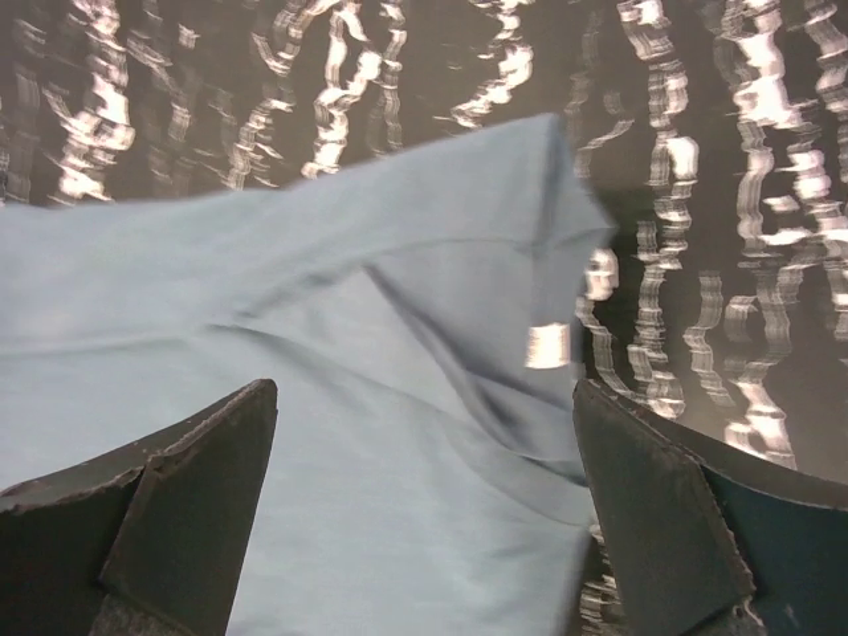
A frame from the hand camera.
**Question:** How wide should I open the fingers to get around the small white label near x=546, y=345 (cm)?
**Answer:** 2.7 centimetres

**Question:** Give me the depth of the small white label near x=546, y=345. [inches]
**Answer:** 13.1 inches

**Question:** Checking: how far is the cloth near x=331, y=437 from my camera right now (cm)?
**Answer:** 35.8 centimetres

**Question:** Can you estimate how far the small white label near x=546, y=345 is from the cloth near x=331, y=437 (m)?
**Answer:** 0.159 metres

